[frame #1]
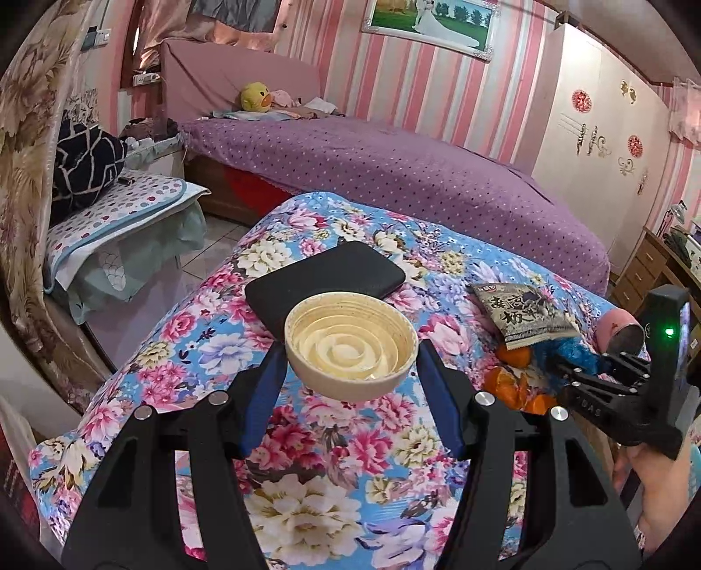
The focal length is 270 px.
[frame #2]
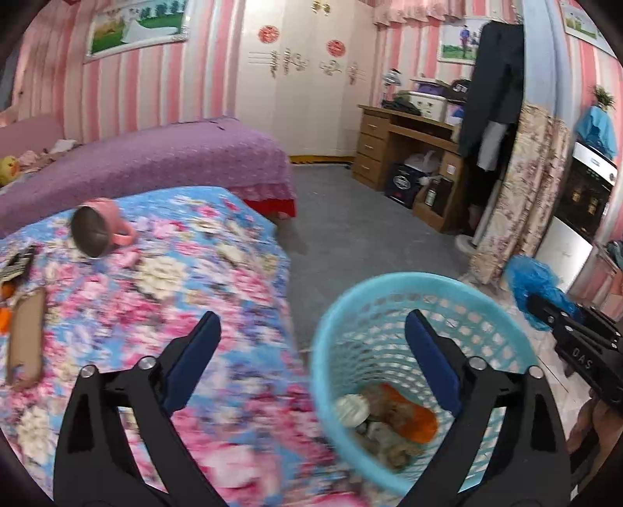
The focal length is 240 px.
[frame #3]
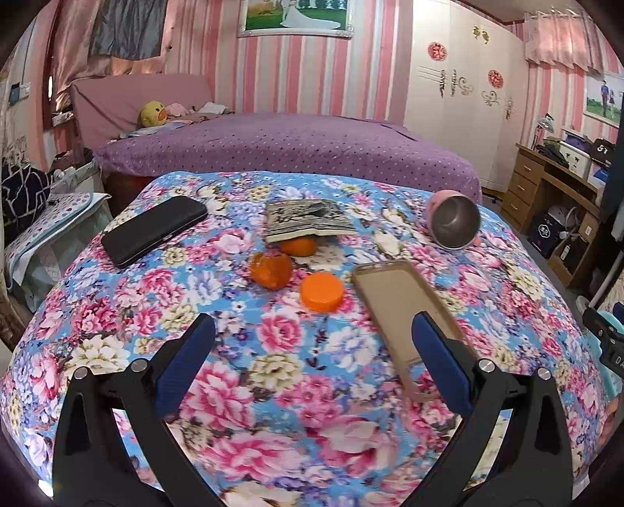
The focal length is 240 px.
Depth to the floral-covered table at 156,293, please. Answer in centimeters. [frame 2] 20.3
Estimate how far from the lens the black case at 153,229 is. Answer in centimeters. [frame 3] 25.9
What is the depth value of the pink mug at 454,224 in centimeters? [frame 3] 31.7
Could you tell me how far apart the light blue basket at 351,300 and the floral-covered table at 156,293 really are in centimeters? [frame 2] 19.4
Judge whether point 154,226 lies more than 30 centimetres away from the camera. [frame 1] Yep
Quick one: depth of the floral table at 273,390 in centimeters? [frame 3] 14.1
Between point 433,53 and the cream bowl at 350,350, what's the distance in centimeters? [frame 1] 298.2
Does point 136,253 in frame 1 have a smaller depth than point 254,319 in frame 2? Nope
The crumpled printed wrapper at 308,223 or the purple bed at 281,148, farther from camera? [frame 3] purple bed
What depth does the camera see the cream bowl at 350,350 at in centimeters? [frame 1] 11.8
